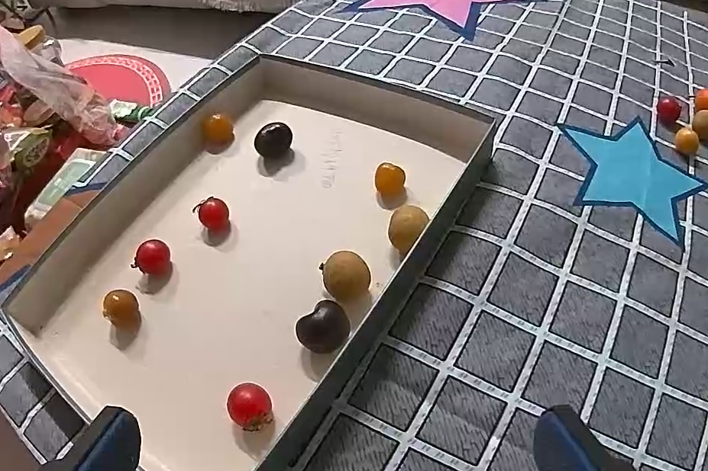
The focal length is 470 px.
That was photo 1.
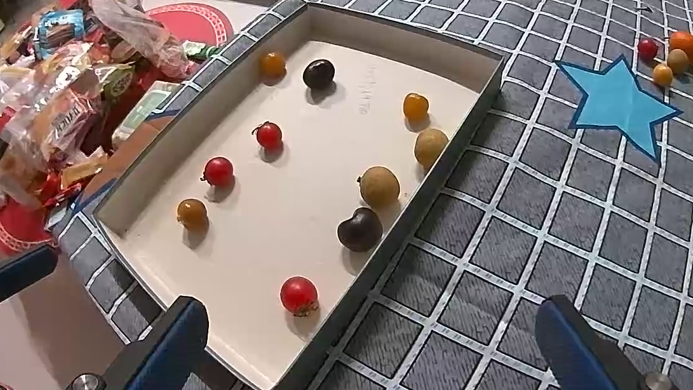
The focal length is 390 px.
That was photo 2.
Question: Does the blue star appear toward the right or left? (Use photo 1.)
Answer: right

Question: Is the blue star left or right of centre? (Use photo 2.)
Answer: right

